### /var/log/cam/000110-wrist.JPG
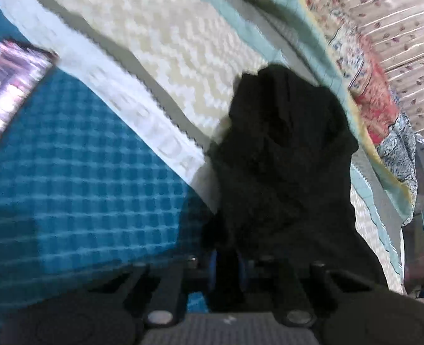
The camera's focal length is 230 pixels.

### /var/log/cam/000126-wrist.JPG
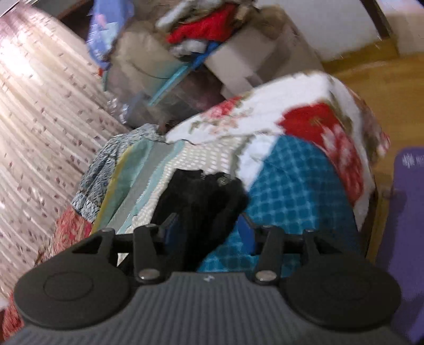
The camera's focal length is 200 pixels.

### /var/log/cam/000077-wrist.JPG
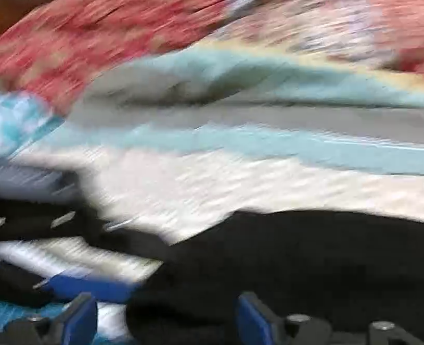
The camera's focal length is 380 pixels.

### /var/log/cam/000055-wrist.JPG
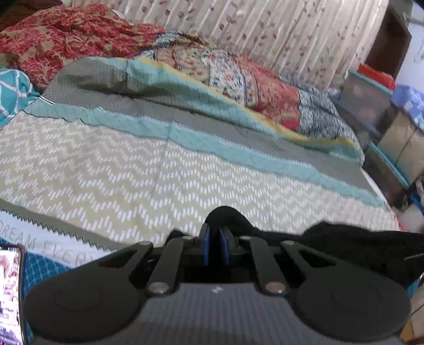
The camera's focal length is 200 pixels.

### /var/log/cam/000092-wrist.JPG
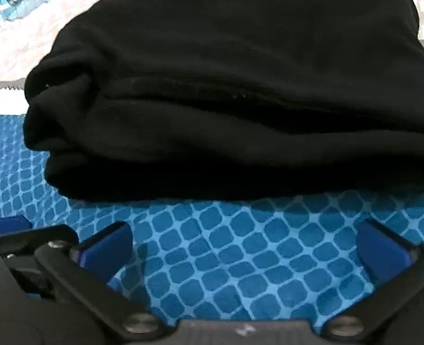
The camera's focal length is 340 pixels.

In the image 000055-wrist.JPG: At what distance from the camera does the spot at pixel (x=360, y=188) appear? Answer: 65.9 centimetres
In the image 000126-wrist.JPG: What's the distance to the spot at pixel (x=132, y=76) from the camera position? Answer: 67.1 centimetres
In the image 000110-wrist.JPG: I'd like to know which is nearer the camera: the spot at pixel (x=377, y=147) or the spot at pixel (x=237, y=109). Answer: the spot at pixel (x=237, y=109)
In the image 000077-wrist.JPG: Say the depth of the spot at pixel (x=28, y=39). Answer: 106.1 centimetres
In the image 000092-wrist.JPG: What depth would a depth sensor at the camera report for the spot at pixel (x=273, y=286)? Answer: 13.1 centimetres
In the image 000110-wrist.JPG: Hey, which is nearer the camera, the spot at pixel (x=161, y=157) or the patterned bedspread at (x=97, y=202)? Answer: the patterned bedspread at (x=97, y=202)
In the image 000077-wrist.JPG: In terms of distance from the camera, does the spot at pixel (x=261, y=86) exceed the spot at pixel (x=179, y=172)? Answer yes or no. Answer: yes
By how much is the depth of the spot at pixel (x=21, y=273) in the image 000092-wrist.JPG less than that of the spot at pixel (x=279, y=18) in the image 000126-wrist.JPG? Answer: 35.5 centimetres
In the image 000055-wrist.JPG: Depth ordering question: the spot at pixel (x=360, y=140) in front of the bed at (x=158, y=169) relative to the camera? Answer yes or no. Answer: no
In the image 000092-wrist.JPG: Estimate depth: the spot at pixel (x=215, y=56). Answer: 14.6 centimetres
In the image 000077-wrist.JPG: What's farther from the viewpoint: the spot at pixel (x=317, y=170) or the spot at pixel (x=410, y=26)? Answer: the spot at pixel (x=410, y=26)
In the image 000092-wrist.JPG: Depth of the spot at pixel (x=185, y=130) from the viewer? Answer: 14.1 centimetres
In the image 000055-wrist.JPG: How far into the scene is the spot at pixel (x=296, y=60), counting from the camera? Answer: 114.7 centimetres
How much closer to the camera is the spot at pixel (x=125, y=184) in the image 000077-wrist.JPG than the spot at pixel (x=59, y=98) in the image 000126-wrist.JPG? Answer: 56.6 centimetres
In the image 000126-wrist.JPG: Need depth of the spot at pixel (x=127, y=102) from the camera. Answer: 117.4 centimetres
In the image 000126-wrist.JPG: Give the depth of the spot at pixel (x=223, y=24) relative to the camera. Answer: 35.0 centimetres
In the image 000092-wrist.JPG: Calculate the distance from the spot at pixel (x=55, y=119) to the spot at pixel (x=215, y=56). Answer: 8.7 centimetres
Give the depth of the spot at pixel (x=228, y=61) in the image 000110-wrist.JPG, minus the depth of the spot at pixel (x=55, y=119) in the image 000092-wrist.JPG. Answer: 14.3 centimetres
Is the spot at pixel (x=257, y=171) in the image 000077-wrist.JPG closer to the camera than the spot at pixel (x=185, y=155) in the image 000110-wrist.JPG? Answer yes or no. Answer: no
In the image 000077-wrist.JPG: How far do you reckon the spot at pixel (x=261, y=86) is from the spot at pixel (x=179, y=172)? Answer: 26.9 centimetres
